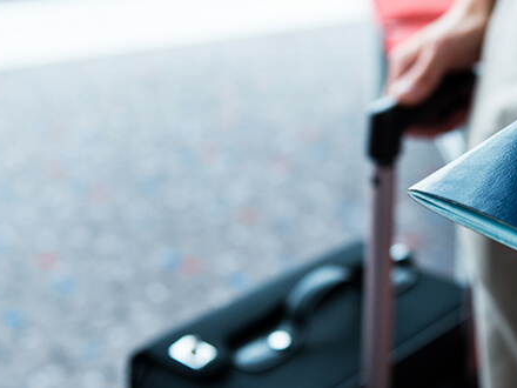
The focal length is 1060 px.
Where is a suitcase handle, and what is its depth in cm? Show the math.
Location: (414, 115)
Opposite edges: (367, 146), (475, 75)
Span in the image = √((475 - 367)² + (146 - 75)²) = 129 px
Physical span ≈ 9.5 cm
Distance = focal length × physical span / span in the image = 1060 × 9.5 / 129 = 78.1 cm
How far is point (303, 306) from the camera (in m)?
0.945
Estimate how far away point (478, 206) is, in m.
0.479
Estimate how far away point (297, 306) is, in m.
0.942
